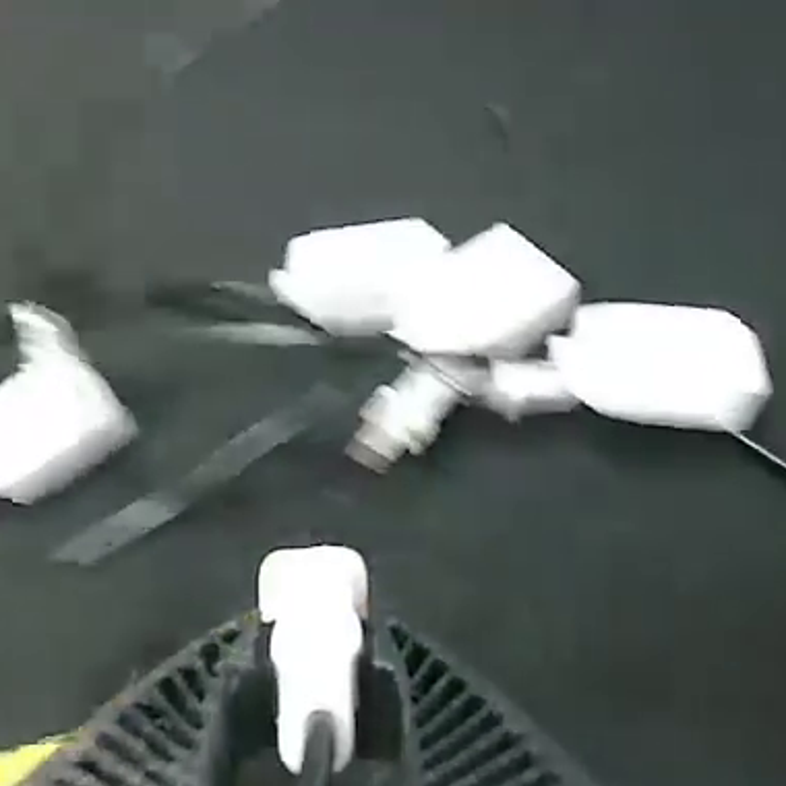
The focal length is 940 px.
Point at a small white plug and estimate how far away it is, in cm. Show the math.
Location: (342, 278)
Opposite edges: (312, 320), (385, 222)
Span in the image = √((385 − 312)² + (320 − 222)²) = 122 px
Actual span ≈ 4.0 cm
Depth = focal length × actual span / span in the image = 940 × 4.0 / 122 = 30.8 cm
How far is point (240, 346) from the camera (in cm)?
33.4
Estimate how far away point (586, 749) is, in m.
0.26
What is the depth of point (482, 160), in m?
0.34
